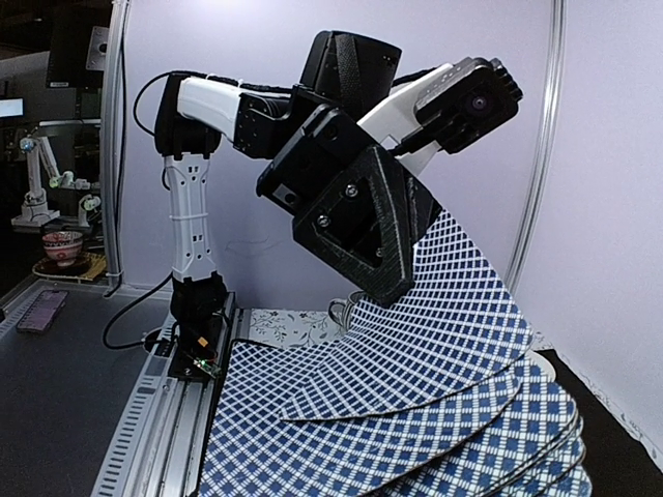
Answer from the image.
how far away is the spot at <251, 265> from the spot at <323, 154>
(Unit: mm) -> Around 650 mm, point to point.
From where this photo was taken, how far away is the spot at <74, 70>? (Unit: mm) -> 615 mm or so.
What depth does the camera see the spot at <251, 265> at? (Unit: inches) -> 31.3 in or so.
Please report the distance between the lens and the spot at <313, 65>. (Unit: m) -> I'd estimate 0.254 m.
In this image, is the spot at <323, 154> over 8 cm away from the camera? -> Yes
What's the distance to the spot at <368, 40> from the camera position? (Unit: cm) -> Roughly 21.3 cm from the viewpoint.
